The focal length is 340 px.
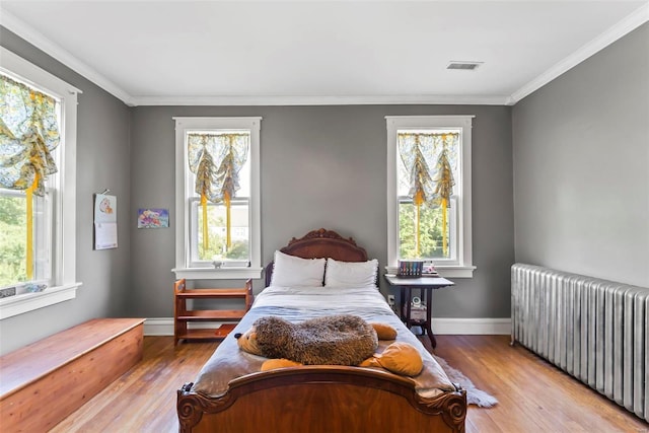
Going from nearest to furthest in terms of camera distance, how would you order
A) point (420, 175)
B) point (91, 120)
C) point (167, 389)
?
point (167, 389) < point (91, 120) < point (420, 175)

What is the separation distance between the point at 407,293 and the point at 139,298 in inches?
118

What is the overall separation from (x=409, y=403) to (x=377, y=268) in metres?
2.15

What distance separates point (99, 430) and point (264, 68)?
2.99 m

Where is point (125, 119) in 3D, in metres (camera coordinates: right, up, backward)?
(-2.23, 1.09, -3.84)

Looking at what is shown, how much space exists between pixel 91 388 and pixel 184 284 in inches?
52.7

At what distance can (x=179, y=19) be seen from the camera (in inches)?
93.9

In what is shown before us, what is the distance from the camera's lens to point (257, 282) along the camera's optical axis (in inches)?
154

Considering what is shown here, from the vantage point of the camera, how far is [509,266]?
394 centimetres

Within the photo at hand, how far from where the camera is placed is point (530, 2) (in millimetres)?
2217

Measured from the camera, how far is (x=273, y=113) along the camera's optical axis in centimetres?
394

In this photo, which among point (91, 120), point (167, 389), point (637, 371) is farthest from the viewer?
point (91, 120)

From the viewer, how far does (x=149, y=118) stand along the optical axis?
12.9 ft

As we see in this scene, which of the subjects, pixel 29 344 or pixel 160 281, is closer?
pixel 29 344

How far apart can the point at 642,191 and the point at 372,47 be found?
220 centimetres

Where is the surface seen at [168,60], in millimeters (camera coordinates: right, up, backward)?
(-1350, 1354, -2971)

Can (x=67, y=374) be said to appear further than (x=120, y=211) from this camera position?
No

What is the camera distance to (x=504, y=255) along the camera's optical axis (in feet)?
12.9

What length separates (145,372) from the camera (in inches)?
117

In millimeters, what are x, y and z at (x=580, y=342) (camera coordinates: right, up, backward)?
(1992, -978, -2666)

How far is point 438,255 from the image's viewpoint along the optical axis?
3996 mm

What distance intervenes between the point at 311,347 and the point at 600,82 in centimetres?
302

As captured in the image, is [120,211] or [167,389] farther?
[120,211]
